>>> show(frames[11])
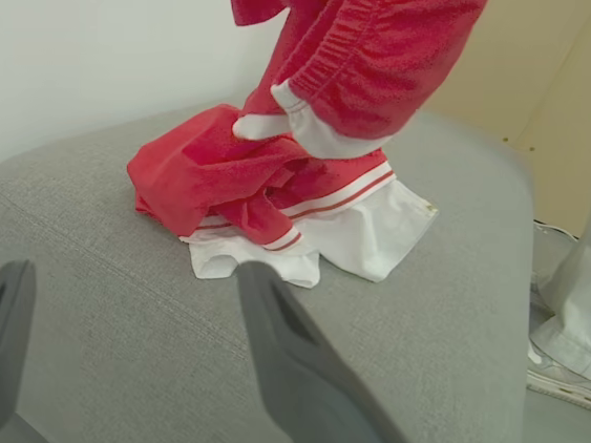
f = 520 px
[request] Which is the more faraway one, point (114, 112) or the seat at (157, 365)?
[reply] Point (114, 112)
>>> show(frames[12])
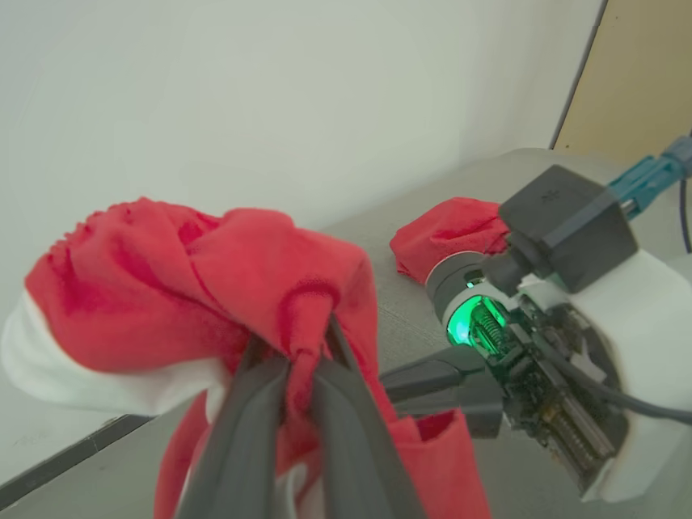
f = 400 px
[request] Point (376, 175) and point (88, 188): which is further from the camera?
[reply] Point (376, 175)
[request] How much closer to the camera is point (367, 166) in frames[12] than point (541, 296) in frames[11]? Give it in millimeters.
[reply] 245 mm
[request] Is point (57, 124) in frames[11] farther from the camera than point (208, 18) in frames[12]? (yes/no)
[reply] Yes
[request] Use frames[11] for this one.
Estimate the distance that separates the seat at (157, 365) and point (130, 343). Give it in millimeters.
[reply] Roughly 29 mm
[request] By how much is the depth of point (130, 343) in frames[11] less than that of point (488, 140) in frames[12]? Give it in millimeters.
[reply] 864 mm
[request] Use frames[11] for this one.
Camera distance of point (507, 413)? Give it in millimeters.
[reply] Roughly 424 mm
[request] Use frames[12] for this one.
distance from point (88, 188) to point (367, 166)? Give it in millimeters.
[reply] Roughly 549 mm
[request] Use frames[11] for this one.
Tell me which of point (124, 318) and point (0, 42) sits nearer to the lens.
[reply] Point (124, 318)
